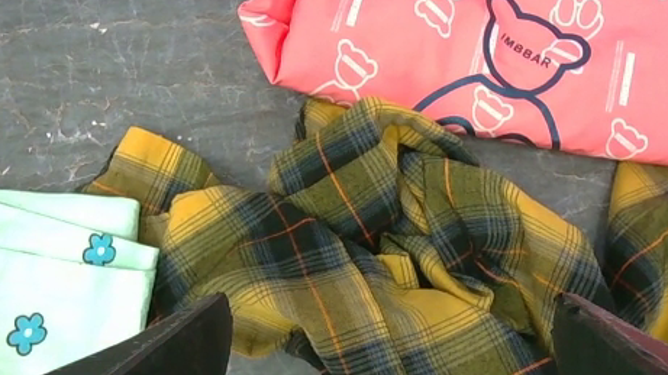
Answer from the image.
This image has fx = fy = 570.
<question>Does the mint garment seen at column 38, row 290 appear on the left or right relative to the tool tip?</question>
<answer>Left.</answer>
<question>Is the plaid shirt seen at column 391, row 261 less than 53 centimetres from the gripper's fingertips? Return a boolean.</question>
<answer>True</answer>
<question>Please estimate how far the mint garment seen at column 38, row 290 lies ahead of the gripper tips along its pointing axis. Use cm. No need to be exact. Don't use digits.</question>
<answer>Twelve centimetres.</answer>
